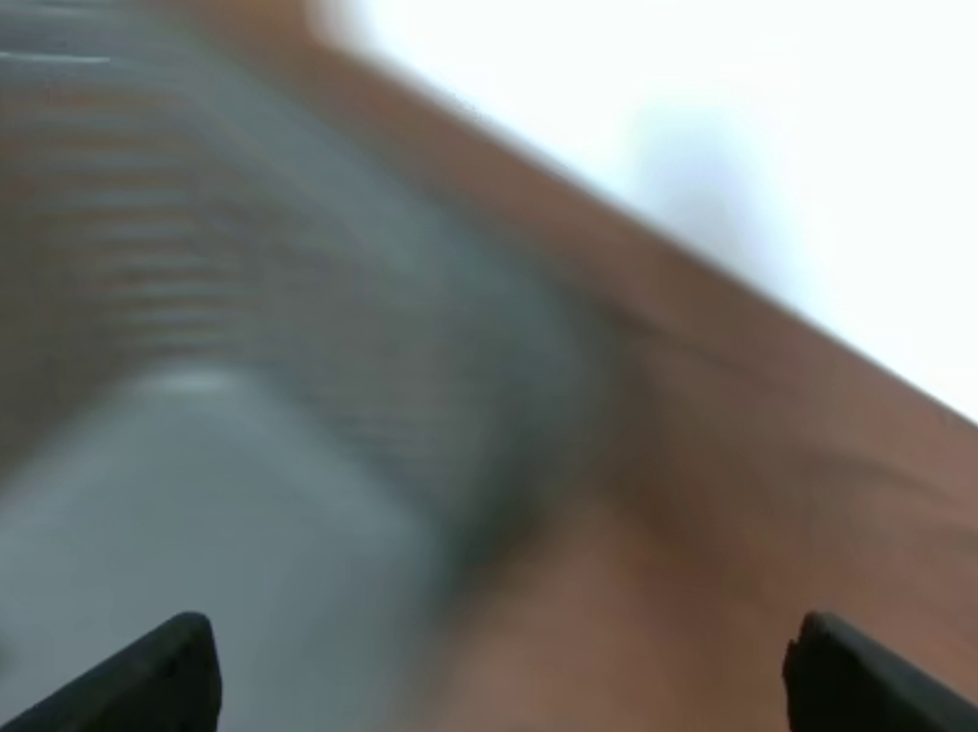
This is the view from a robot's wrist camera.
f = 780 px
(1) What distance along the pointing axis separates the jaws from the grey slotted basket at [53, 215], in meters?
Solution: About 0.296 meters, forward only.
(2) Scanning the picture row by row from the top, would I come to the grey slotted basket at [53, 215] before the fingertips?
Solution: Yes.
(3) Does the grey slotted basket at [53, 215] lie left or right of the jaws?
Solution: Left, judging by the image.
